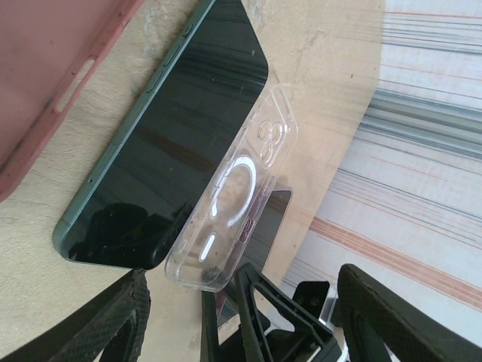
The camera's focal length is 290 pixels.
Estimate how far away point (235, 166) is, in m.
0.221
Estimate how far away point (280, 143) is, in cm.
27.2
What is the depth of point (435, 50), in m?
0.413
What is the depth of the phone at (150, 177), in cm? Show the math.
Real size: about 14.7 cm
Edges: (97, 263), (248, 20)
Apparent size = sqrt((248 - 97)^2 + (263 - 20)^2) = 286 px
Depth = focal length * real size / apparent size = 290 * 14.7 / 286 = 14.9 cm
